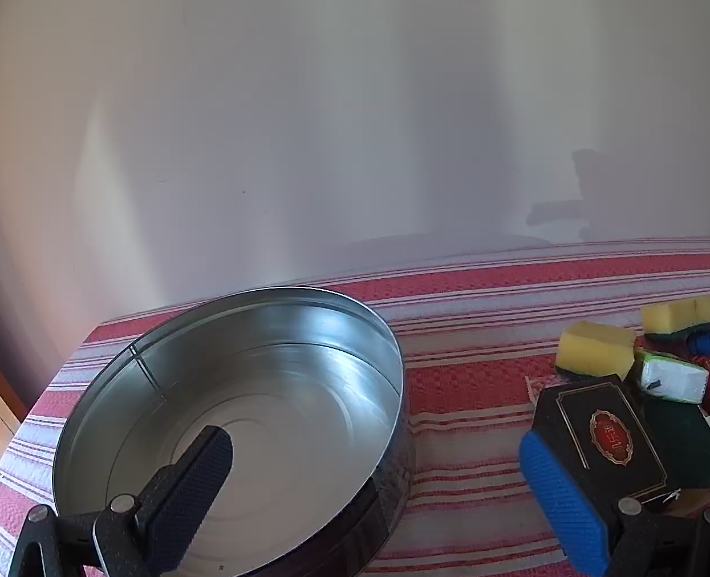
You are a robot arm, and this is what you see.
### what is distance of the surface at (409, 549) to the camera
Measure in cm. Round it. Spell it out.
fourteen centimetres

### Is it the case that the surface at (615, 509) lies farther from the camera than the surface at (320, 246)? Reply YES or NO.
NO

### Can you tell me which is farther away, the surface at (111, 410) or the surface at (161, 77)?
the surface at (161, 77)

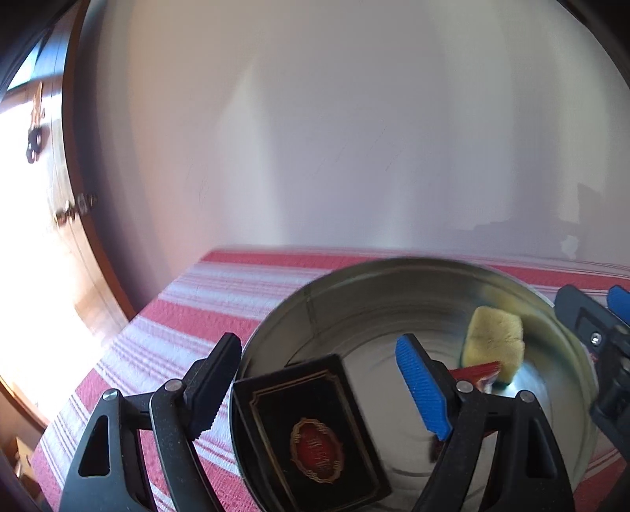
### what is distance of the surface at (305, 112) to the camera
Measure in cm. Round it. Spell it out.
thirty-one centimetres

### Is it the case that the surface at (414, 124) lies farther from the camera than the surface at (269, 225)? Reply YES or NO.
NO

### Can you tell me which is farther away, the surface at (330, 87) or the surface at (316, 422)?
the surface at (330, 87)

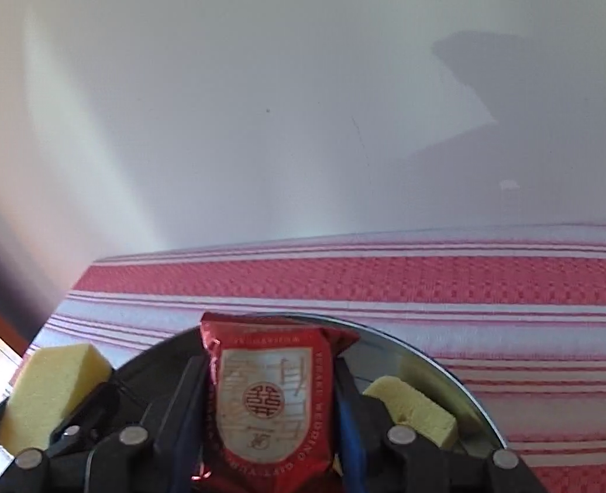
### what is distance of the surface at (339, 42) to the camera
Measure in cm. Round it. Spell it out.
twenty-two centimetres

### Is it the case that the surface at (167, 228) lies farther from the camera than the surface at (291, 96)? Reply YES or NO.
YES

